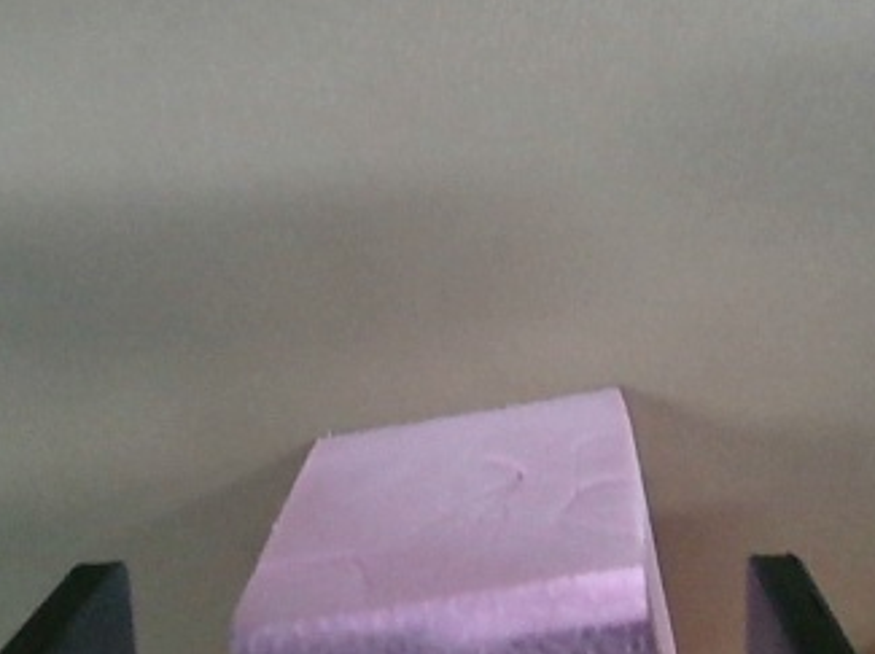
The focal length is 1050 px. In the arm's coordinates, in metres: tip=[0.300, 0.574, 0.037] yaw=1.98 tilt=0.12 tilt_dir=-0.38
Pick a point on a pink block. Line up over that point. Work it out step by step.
Pink block: pixel (467, 639)
Going straight down, the gripper lands at: (444, 574)
Gap right in the image ≈ 0.007 m
Gap up in the image ≈ 0.008 m (measured in the arm's xy plane; from this camera angle, the point appears below the landing spot)
Image right, in the arm's axes = (cos(yaw), sin(yaw)) = (cos(1.98), sin(1.98)) = (-0.398, 0.917)
Image up, in the arm's axes = (-sin(yaw), cos(yaw)) = (-0.917, -0.398)
Move = gap right × image right + gap up × image up = 0.007 × (-0.398, 0.917) + 0.008 × (-0.917, -0.398) = (-0.010, 0.003) m
Goal = tip + move = (0.300, 0.574) + (-0.010, 0.003) = (0.290, 0.577) m
Distance to move = √((-0.010)² + 0.003²) = 0.010 m
Already lined up (within 0.02 m)? 0.010 < 0.02, so yes
